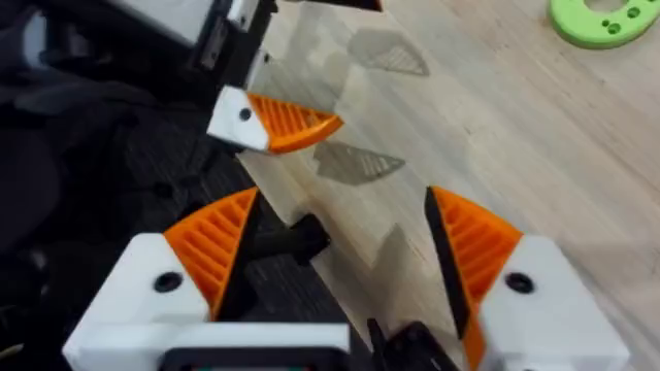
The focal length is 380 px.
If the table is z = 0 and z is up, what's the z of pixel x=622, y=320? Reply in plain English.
It's 0.0 cm up.
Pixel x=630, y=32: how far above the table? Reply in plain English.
It's 2.1 cm up.
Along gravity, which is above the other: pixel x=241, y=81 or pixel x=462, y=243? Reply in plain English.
It's pixel x=462, y=243.
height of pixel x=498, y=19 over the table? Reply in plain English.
Its height is 0.0 cm.
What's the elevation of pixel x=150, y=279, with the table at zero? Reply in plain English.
It's 35.0 cm up.
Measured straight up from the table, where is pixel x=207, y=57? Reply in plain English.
Its height is 20.1 cm.
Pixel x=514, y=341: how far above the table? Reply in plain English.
It's 32.6 cm up.
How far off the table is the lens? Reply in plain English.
The camera is at 42.1 cm.
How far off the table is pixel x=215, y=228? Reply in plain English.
Its height is 32.5 cm.
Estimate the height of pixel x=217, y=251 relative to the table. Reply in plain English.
It's 33.2 cm up.
